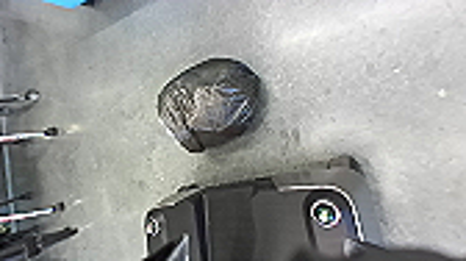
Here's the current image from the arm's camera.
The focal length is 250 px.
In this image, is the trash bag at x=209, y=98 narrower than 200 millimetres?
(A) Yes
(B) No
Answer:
B
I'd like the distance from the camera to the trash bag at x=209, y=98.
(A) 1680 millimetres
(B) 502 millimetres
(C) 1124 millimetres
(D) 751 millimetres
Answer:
D
